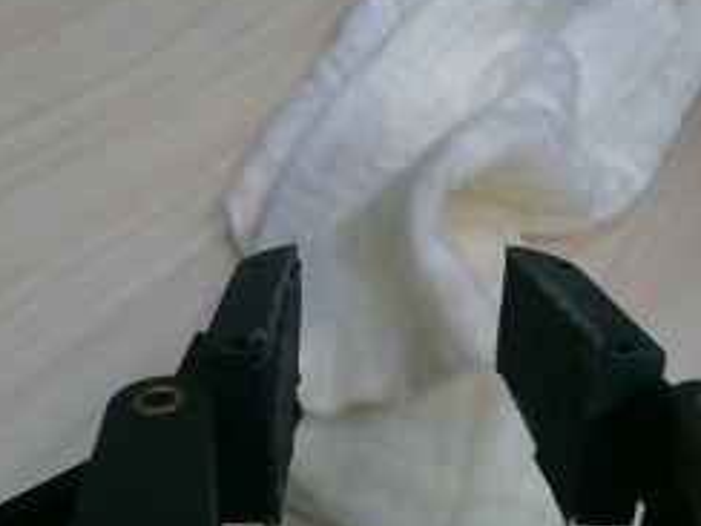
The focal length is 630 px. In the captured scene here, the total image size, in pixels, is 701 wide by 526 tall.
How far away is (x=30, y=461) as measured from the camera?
15.0cm

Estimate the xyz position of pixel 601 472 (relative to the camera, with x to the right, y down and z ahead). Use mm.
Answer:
(31, 26, 77)

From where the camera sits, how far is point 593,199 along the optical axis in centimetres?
20.7

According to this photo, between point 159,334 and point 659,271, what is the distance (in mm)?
151

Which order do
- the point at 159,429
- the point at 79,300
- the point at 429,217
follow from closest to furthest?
the point at 159,429
the point at 429,217
the point at 79,300

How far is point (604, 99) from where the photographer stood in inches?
9.18

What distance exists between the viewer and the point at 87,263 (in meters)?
0.18

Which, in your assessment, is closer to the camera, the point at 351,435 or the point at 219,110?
the point at 351,435

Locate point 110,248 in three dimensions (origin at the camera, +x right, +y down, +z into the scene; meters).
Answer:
(-0.070, -0.004, 0.182)

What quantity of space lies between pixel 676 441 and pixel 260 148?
16.0cm

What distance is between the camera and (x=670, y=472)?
6.9cm

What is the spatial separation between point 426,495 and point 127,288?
0.10m

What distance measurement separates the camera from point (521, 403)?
0.312 feet

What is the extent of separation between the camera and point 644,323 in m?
0.18

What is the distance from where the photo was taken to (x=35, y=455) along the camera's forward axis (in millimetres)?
151

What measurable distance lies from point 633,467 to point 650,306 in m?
0.12

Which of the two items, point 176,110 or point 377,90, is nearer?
point 377,90

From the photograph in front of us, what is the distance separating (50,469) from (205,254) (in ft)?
0.23

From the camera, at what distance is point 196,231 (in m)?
0.19

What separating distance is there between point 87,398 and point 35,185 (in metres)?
0.07

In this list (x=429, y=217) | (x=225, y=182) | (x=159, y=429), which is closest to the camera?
(x=159, y=429)

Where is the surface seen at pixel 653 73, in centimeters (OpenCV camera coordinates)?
(11.9, -7.5, 24.4)

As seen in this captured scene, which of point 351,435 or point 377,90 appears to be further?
point 377,90
